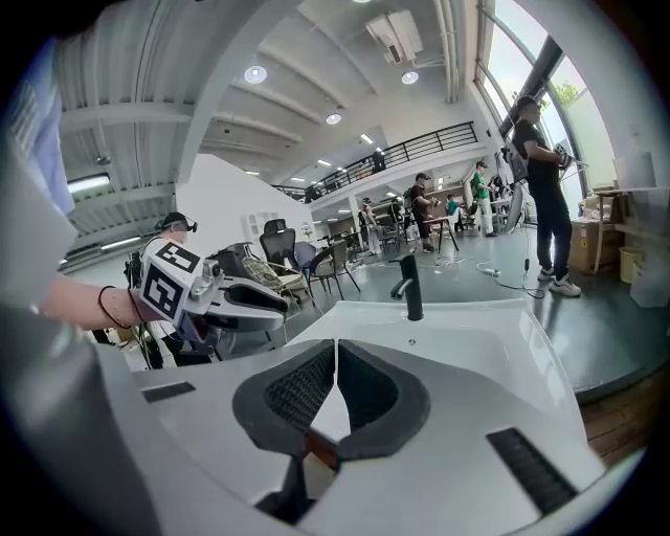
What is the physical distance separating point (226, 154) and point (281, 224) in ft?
21.957

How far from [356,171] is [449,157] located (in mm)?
3655

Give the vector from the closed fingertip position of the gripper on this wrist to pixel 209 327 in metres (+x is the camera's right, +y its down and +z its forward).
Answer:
(-0.161, 0.034, 0.061)

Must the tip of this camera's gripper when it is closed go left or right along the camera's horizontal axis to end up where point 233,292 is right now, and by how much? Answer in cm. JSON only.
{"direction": "left", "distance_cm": 14.9}

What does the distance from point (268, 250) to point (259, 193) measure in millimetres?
3078

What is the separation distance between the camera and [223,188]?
312.8cm

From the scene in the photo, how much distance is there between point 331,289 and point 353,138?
258.67 inches

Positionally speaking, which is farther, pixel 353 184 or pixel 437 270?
pixel 353 184

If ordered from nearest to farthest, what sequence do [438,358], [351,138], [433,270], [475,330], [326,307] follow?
[475,330] < [438,358] < [326,307] < [433,270] < [351,138]

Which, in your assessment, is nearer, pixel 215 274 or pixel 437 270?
pixel 215 274

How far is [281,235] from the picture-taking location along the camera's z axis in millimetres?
1941

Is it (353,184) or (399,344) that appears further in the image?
(353,184)

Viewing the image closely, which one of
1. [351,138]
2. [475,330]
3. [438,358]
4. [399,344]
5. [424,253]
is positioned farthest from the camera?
[351,138]

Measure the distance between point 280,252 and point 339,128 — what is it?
642.6 centimetres

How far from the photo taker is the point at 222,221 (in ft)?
10.107

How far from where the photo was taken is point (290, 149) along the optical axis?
634.9 centimetres

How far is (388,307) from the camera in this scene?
0.486 metres

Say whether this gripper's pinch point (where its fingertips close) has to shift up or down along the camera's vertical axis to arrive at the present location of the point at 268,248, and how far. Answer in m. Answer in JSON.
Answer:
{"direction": "up", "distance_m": 0.215}

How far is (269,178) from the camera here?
24.339ft

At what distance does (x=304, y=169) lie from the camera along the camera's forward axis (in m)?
6.900

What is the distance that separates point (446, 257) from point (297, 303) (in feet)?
8.286

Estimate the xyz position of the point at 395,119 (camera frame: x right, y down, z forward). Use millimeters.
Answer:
(2180, -5327, 4538)

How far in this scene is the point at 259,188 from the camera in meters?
3.986

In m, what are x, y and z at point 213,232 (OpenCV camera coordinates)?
(-2.647, -0.619, 2.849)

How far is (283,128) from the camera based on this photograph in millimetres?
5231

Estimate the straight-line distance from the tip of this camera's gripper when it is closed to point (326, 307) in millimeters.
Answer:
1712

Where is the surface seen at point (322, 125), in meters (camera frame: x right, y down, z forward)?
(-0.588, -5.751, 5.412)
